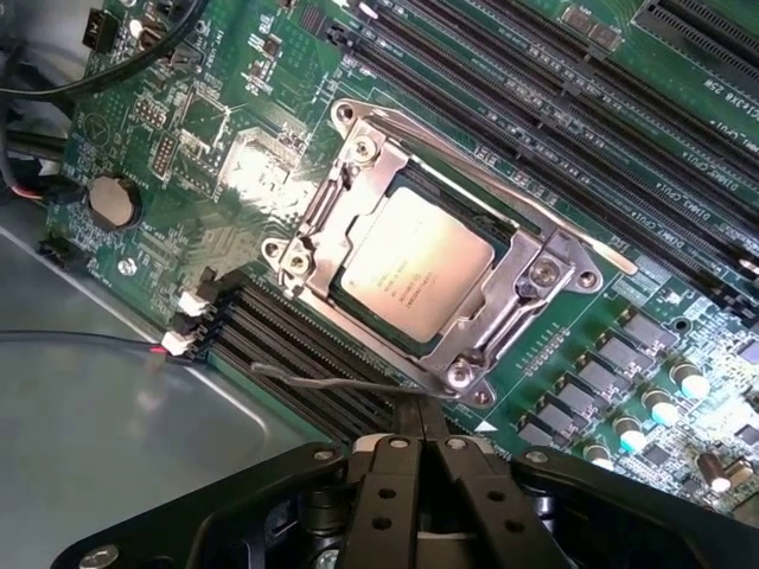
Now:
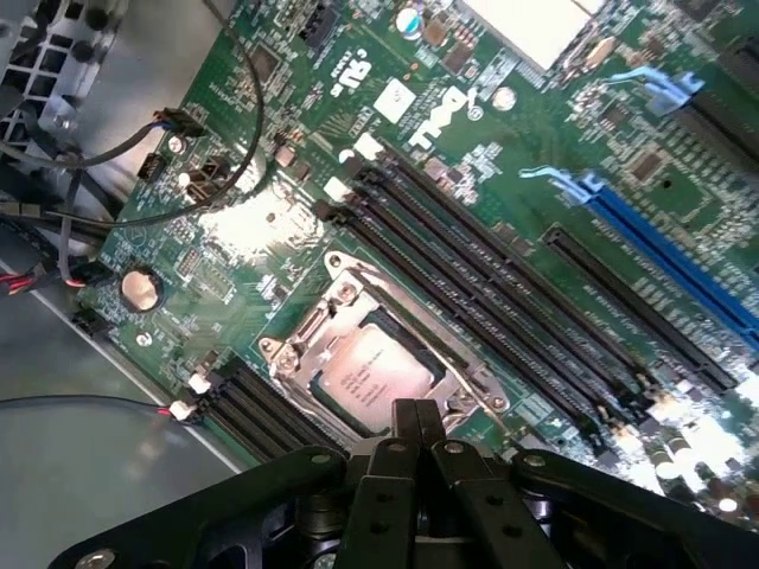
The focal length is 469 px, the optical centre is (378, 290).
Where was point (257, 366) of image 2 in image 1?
[264, 279]
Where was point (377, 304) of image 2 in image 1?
[406, 158]
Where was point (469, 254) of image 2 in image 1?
[528, 60]
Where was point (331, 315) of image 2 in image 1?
[347, 187]
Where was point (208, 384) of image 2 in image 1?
[202, 303]
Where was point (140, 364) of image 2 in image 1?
[127, 300]
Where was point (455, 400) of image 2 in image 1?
[527, 282]
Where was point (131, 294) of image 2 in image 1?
[102, 208]
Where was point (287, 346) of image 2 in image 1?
[296, 242]
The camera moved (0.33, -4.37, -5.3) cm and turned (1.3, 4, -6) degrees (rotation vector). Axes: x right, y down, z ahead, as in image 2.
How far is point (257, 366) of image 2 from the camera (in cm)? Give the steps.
Match in image 1: (264, 279)
Lens distortion: small
With the camera's turn undone = (264, 279) rotated by (-1.3, -4, 6) degrees = (230, 276)
Shift in y = 276 - 366 = -90 px
Pixels from centre = 276 - 290 = -14 px
Depth = (focal length * move down - pixels from centre * move ahead) / shift = (469 * (-4.37) - (-14) * (-5.3)) / (-90) = (-2049.53 - 74.2) / (-90) = -2123.73 / (-90) = 23.6 cm
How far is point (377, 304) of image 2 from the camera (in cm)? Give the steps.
Match in image 1: (406, 158)
Lens distortion: small
With the camera's turn undone = (406, 158) rotated by (-1.3, -4, 6) degrees = (386, 172)
Shift in y = 172 - 304 = -132 px
Pixels from centre = 172 - 290 = -118 px
Depth = (focal length * move down - pixels from centre * move ahead) / shift = (469 * (-4.37) - (-118) * (-5.3)) / (-132) = (-2049.53 - 625.4) / (-132) = -2674.93 / (-132) = 20.3 cm
